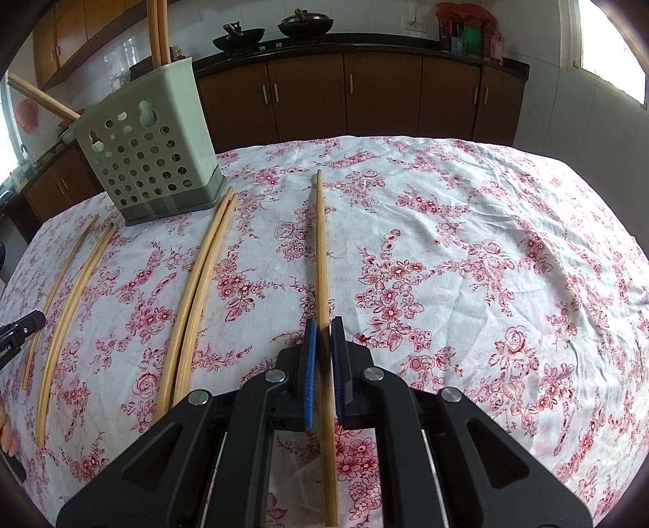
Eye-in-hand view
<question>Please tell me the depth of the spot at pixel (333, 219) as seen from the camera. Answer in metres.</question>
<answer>0.191 metres</answer>
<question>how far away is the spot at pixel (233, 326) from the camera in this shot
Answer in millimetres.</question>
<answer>135 millimetres</answer>
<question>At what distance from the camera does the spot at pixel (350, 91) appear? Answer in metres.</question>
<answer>1.048 metres</answer>
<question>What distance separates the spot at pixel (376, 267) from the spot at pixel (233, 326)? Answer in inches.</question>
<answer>3.7 inches</answer>
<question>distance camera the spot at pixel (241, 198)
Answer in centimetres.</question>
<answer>22.2 centimetres</answer>
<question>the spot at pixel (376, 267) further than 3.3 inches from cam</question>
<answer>yes</answer>
